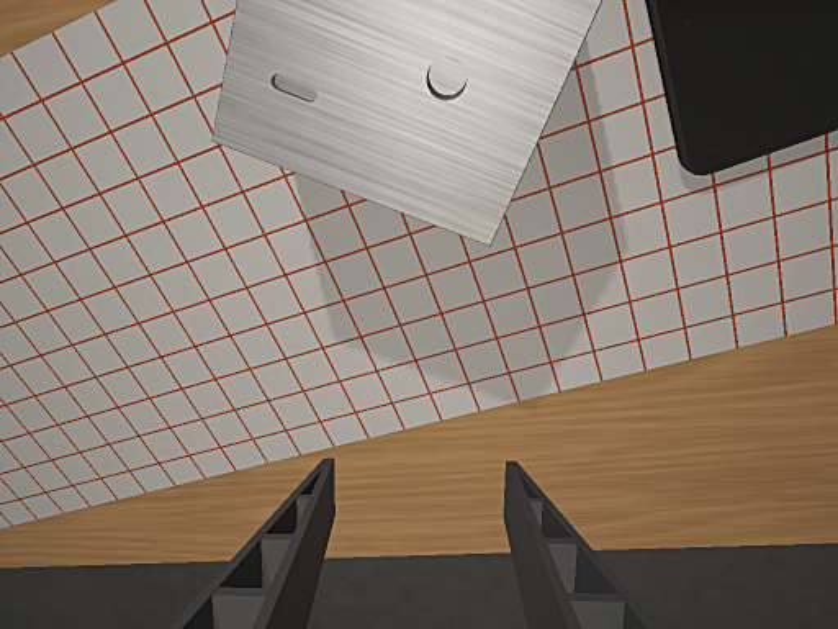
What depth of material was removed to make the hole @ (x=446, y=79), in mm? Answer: 13 mm
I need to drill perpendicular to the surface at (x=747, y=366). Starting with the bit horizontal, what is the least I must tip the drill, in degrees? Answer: 90 deg
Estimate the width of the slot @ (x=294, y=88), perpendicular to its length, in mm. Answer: 5 mm
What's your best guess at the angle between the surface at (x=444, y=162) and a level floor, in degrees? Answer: 0 deg
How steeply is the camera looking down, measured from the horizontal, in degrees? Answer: 62 deg
